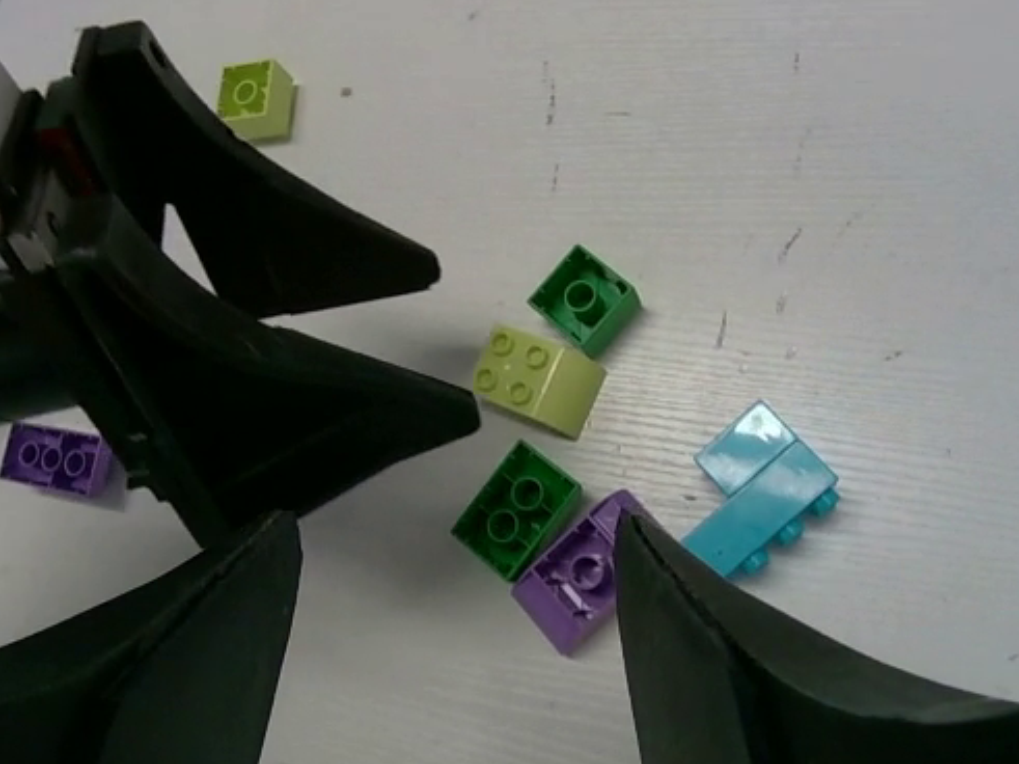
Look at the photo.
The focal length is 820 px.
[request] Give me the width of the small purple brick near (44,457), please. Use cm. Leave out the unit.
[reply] 2.9
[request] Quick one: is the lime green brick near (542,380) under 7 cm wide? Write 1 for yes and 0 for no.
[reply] 1
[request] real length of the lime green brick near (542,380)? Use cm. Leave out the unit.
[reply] 5.0
